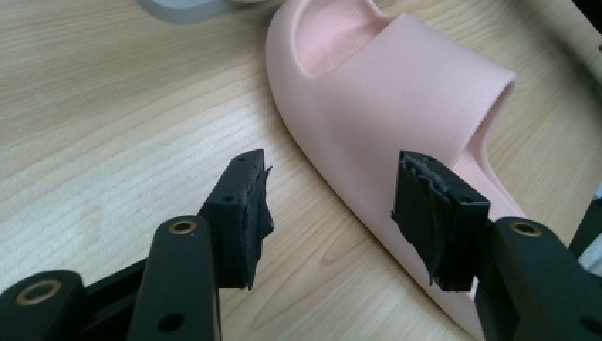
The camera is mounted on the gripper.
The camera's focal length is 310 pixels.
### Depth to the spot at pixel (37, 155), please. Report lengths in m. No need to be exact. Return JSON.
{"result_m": 0.14}

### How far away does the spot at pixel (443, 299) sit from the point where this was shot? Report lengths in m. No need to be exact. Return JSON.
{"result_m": 0.18}

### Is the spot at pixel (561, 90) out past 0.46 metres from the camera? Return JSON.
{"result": false}

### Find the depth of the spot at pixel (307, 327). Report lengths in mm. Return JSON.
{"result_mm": 156}

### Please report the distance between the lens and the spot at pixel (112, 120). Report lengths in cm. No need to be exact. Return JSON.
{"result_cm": 16}

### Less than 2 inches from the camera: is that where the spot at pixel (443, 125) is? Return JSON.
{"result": false}

